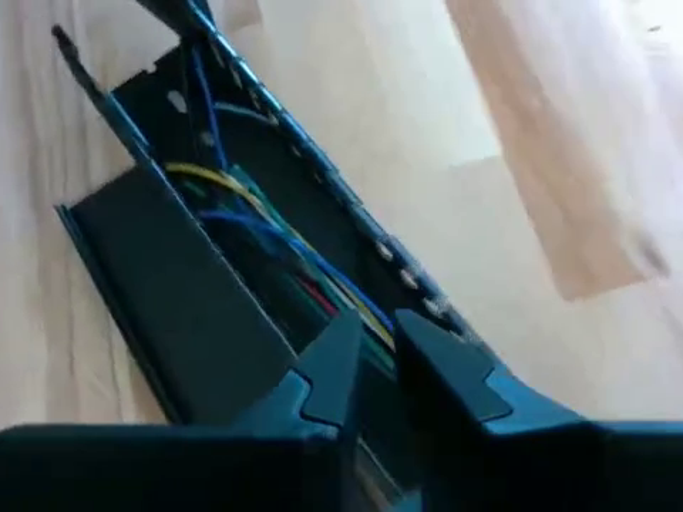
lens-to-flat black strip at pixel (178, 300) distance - 20.2cm
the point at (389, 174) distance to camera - 20.9cm
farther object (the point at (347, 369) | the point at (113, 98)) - the point at (113, 98)
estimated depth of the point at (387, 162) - 21.1cm
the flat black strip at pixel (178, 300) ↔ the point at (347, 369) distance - 14.7cm
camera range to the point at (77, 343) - 19.9cm
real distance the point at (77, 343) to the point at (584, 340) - 21.3cm
